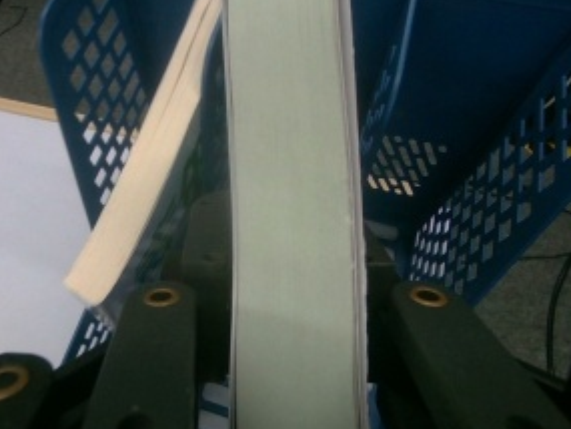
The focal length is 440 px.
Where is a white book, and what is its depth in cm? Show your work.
Location: (297, 339)
Edges: (231, 197), (359, 195)
Span in the image = √((359 - 231)² + (197 - 195)²) = 128 px
True span ≈ 2.1 cm
Distance from the camera = focal length · true span / span in the image = 440 · 2.1 / 128 = 7.2 cm
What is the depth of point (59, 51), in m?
0.222
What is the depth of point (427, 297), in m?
0.074
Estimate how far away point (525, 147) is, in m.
0.237
